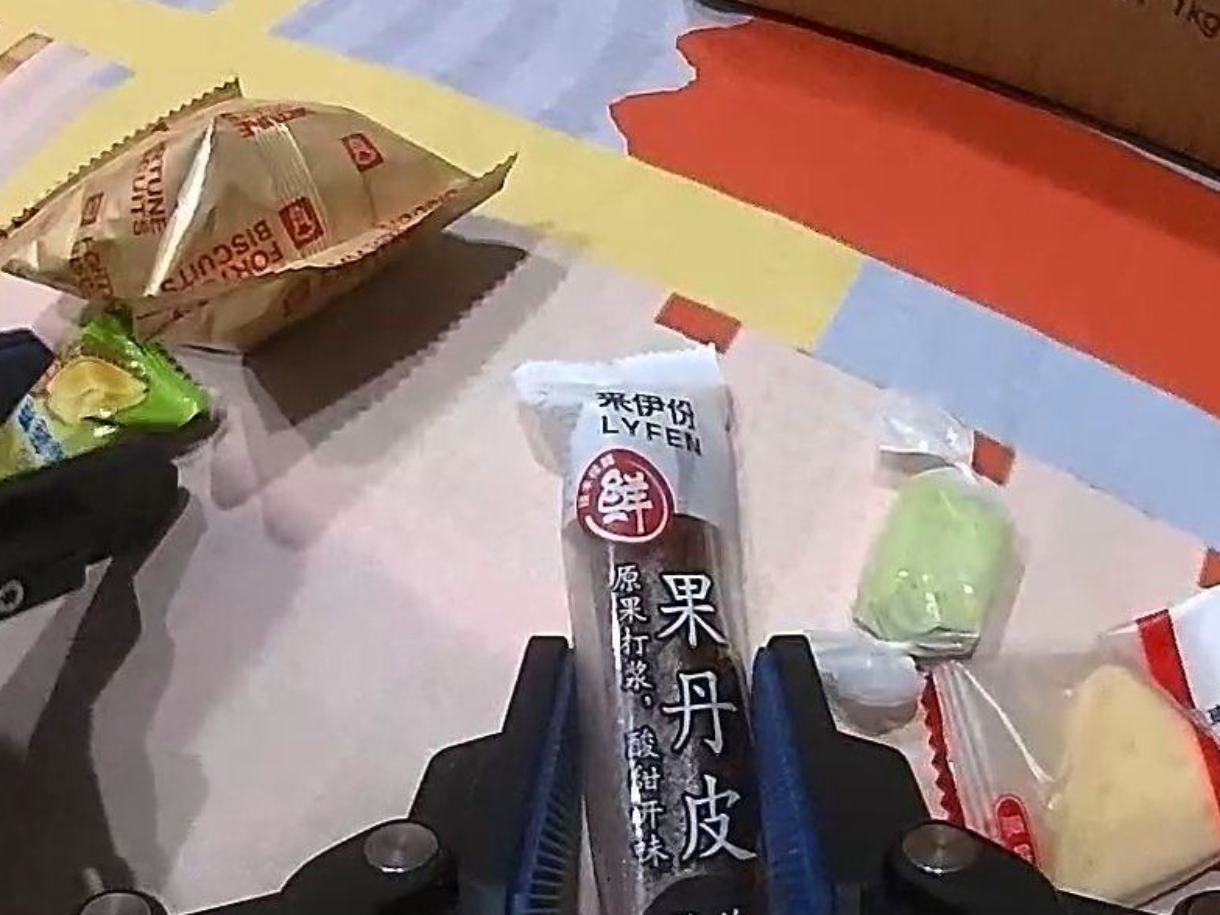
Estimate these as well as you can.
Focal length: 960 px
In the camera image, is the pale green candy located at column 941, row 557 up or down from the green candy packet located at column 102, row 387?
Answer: down
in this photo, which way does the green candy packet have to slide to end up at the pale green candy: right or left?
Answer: right
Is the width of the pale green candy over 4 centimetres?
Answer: no
